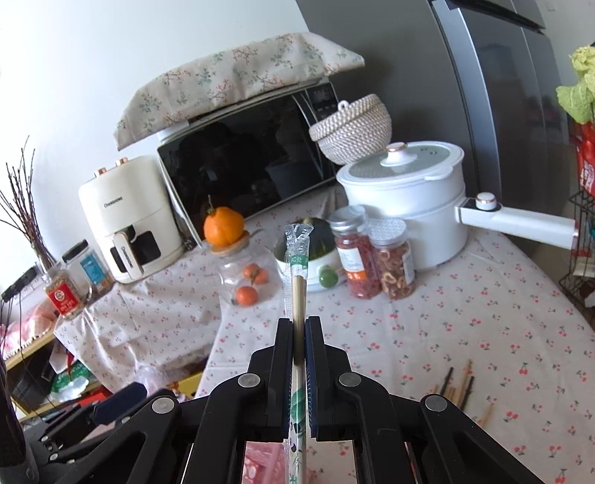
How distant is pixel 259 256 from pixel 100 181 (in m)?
0.447

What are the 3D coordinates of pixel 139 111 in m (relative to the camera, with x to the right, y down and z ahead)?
(-0.327, -0.285, 0.441)

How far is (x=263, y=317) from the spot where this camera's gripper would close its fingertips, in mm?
396

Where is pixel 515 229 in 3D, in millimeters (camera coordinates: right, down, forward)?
(323, -32, 316)

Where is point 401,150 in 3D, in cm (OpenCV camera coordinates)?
(18.1, -17.6, 43.7)

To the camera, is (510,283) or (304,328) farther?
(510,283)

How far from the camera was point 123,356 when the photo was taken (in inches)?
24.94

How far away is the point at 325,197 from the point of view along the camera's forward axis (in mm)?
757

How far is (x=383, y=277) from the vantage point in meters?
0.422

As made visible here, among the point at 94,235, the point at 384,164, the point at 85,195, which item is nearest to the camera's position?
the point at 384,164

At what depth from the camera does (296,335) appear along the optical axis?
0.112 metres

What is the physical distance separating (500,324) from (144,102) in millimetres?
743

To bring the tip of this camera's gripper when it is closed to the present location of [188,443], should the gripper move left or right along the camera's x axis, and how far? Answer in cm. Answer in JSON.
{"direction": "left", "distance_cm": 3.4}

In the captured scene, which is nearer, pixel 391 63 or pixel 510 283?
pixel 510 283

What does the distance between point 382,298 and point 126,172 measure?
637mm

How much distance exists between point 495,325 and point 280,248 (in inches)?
16.12

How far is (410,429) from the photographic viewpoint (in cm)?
6.2

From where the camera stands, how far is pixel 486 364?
0.264m

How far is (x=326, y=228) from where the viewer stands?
52.4 centimetres

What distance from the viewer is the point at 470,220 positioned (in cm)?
38.2

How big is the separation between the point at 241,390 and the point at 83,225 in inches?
39.02

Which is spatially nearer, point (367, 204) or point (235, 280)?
point (367, 204)

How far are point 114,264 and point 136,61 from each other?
0.683 metres

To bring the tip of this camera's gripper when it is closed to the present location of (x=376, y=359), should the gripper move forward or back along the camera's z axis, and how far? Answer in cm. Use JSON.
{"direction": "forward", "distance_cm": 21.7}

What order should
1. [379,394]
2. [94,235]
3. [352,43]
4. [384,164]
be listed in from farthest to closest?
[352,43] → [94,235] → [384,164] → [379,394]

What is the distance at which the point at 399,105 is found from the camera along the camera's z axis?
67.0 cm

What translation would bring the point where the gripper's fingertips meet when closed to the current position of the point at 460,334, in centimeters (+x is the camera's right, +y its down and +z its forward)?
(22.4, 7.9, 19.2)
